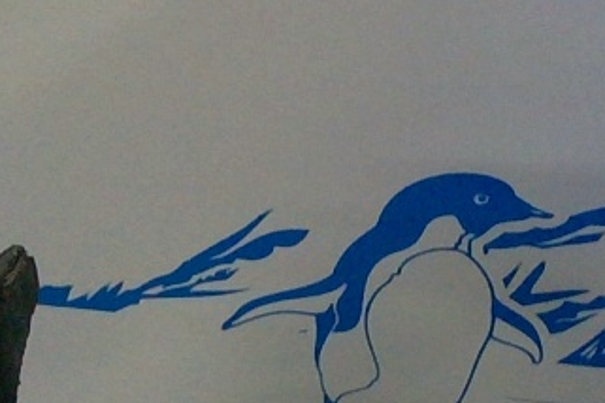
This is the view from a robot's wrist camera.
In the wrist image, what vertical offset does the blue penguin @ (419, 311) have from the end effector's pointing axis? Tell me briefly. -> About 10.5 cm down.
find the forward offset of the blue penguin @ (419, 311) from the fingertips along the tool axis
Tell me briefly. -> About 10.2 cm, forward only.
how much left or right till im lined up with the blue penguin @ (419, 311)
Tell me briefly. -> 4.1 cm right.
